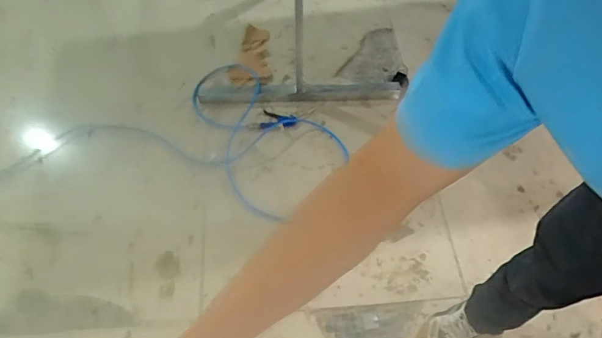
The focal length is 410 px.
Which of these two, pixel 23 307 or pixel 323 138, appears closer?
pixel 23 307

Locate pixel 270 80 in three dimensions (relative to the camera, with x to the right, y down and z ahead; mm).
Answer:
(-124, -365, 1693)

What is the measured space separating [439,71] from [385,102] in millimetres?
1328

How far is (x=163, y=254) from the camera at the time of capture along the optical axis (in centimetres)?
132.1

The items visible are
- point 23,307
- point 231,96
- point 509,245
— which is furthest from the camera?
point 231,96

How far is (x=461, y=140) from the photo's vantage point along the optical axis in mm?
301

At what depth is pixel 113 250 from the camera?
137.2cm

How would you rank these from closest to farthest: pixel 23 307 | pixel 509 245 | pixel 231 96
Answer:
pixel 23 307 → pixel 509 245 → pixel 231 96

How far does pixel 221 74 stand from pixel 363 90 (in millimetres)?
559

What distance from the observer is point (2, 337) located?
1.145 meters

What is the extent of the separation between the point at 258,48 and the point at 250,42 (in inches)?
1.75

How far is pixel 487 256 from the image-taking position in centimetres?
135.9

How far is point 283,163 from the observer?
1516 mm

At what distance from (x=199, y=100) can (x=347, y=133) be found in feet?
1.861

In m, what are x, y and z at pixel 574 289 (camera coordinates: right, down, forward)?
(0.485, 0.214, 0.733)

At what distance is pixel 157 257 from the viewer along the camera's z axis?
1.337 m

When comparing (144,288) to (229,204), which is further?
(229,204)

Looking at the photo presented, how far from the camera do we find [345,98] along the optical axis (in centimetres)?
159.5

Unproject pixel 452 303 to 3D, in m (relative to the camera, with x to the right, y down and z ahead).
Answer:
(0.468, 0.417, 1.279)

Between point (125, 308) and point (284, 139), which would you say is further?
point (284, 139)

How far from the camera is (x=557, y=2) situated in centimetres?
21.8

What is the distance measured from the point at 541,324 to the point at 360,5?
55.28 inches

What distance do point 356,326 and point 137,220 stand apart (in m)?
0.880
